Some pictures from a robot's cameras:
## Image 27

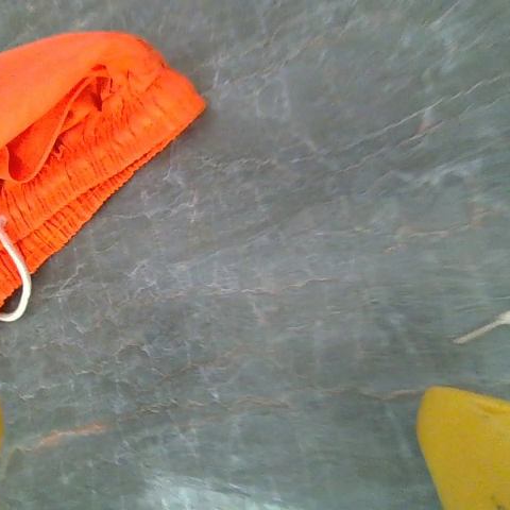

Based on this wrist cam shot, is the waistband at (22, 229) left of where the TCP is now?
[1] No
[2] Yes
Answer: 2
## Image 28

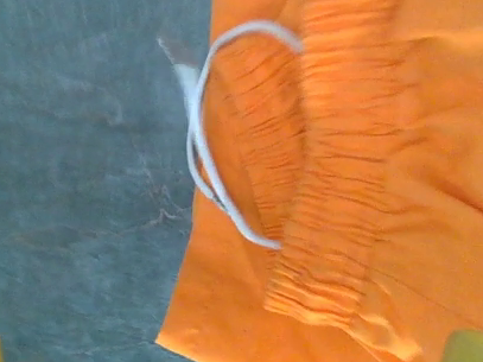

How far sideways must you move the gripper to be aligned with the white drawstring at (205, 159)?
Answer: 0.4in to the left
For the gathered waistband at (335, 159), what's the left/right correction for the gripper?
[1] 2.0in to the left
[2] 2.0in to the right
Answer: 2
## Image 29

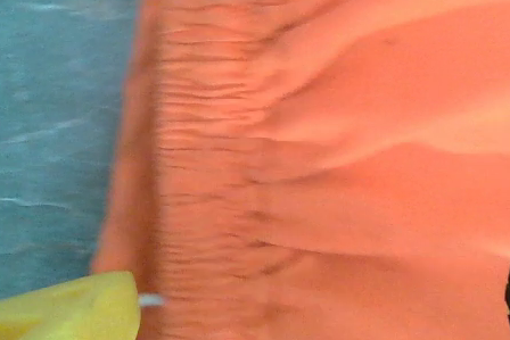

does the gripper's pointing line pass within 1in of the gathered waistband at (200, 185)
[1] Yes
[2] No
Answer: 2
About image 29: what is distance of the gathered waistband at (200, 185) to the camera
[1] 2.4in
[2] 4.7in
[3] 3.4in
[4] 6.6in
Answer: 4
